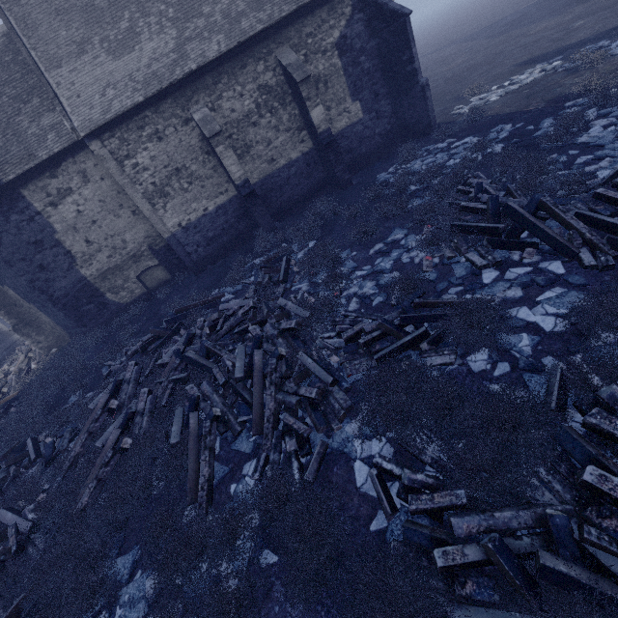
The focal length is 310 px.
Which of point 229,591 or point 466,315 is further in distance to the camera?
point 466,315

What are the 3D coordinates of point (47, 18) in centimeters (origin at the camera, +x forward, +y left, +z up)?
(1187, 1003, 1114)

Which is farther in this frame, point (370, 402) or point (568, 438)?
point (370, 402)

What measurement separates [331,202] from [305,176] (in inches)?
102

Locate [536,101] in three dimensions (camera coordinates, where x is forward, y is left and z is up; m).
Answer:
(12.27, -9.03, 8.23)

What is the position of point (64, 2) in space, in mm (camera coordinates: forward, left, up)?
(11898, 9426, 11805)

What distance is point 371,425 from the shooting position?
4.80 m

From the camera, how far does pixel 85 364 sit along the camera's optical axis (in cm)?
1301

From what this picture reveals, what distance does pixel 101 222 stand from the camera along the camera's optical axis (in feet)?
45.7

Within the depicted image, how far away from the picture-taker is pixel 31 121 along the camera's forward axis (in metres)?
12.2

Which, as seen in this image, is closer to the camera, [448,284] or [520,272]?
[520,272]

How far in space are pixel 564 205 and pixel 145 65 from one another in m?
14.8

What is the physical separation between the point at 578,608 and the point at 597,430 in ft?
5.74

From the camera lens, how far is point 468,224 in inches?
289

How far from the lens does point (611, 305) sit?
4.32 meters

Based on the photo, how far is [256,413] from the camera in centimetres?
622

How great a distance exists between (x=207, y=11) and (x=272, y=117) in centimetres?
431

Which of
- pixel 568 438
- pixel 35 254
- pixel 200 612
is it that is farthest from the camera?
pixel 35 254

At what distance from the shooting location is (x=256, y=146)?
1408 centimetres

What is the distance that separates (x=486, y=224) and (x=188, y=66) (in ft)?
40.6

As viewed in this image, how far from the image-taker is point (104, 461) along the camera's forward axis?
6.80m

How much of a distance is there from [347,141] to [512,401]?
48.2 ft

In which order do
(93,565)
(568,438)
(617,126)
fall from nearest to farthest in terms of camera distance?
(568,438)
(93,565)
(617,126)
